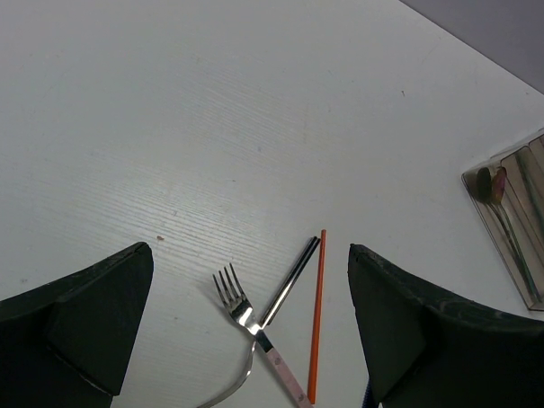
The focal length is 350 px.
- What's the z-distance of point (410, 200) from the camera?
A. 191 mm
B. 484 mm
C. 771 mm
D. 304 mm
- B.
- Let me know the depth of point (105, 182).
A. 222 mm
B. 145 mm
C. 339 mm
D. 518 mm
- C.
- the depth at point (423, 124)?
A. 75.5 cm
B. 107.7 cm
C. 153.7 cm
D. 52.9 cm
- D.
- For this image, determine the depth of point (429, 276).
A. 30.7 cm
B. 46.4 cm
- B.
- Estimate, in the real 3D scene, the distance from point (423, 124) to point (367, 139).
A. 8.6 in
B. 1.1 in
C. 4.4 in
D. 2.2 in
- C.
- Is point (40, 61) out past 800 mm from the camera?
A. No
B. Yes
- A.
